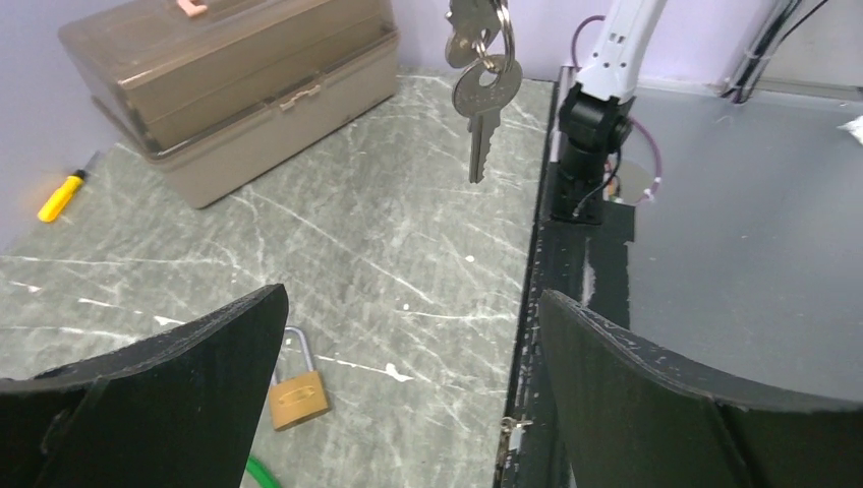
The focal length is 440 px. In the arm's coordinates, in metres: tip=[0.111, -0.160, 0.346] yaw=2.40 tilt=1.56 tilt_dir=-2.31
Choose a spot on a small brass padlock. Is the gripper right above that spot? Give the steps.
Small brass padlock: at (297, 395)
Where the gripper would land: (441, 486)
Gap right in the picture: about -0.149 m
Gap up in the picture: about 0.080 m
Picture right, in the arm's axes = (cos(yaw), sin(yaw)) = (cos(2.40), sin(2.40)) = (-0.737, 0.675)
Picture up, in the arm's axes = (-sin(yaw), cos(yaw)) = (-0.675, -0.737)
Move = gap right * picture right + gap up * picture up = -0.149 * (-0.737, 0.675) + 0.080 * (-0.675, -0.737) = (0.056, -0.160) m
New position = tip + move = (0.111, -0.160) + (0.056, -0.160) = (0.167, -0.320) m
Distance to move = sqrt(0.056^2 + (-0.160)^2) = 0.170 m
Lined up (within 0.02 m)? 0.170 >= 0.02, so no
